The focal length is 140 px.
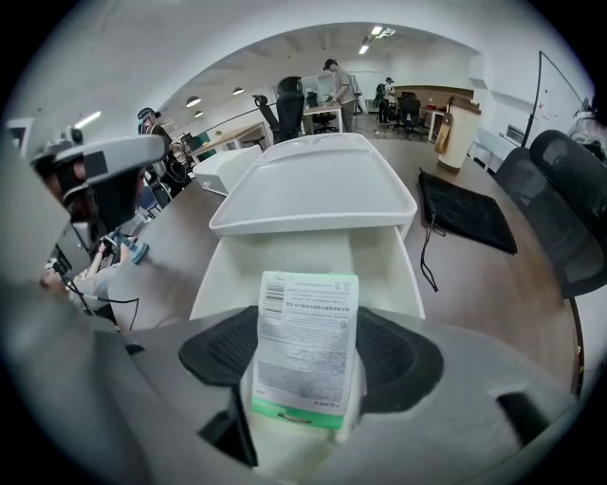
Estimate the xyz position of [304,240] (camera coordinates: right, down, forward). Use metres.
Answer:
(0.001, 0.003, 0.181)

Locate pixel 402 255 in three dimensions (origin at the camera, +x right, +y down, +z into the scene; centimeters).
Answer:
(7.2, 1.3, 9.1)

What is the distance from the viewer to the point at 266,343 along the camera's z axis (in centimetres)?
8.6

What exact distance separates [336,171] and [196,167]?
50.3 cm

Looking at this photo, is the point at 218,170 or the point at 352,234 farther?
the point at 218,170

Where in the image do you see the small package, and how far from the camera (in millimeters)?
(305,347), 81 millimeters

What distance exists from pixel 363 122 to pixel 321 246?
5.14 m

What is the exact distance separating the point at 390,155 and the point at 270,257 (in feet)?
1.35

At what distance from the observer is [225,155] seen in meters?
0.36

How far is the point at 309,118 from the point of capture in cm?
263.6

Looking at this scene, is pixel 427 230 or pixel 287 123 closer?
pixel 427 230

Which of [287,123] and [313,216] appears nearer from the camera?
[313,216]

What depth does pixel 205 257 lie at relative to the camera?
22.7 centimetres

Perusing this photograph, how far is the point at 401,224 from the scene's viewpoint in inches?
3.98

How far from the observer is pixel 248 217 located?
12.9 centimetres

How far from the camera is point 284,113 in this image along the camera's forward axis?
1.02 m

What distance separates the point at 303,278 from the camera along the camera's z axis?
3.78 inches

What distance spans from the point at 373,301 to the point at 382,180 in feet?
0.40
